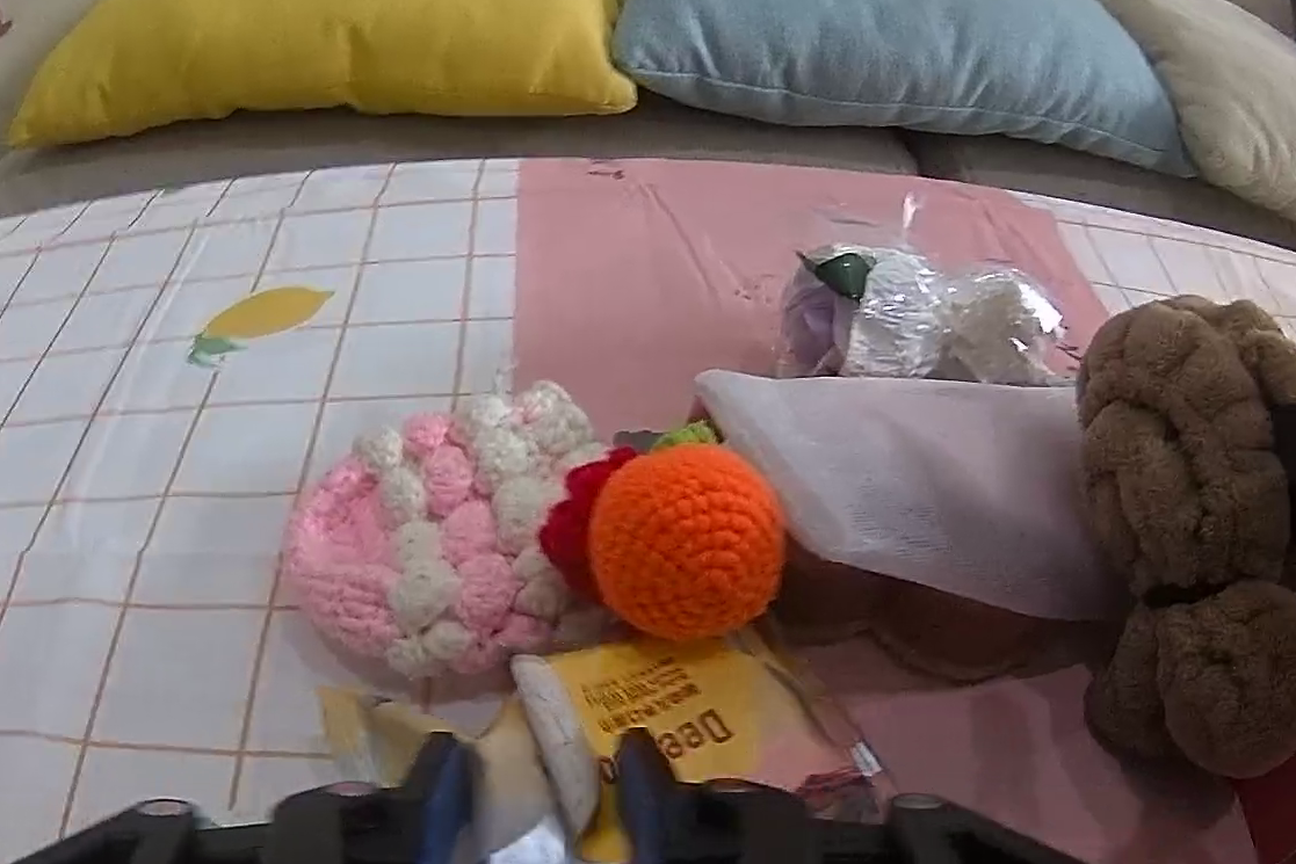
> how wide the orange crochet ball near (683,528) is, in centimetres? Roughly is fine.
4 cm
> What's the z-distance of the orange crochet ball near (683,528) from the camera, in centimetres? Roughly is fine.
17 cm
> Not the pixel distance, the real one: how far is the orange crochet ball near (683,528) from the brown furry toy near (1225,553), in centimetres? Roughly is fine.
14 cm
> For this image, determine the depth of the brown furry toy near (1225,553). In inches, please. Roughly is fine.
6 in
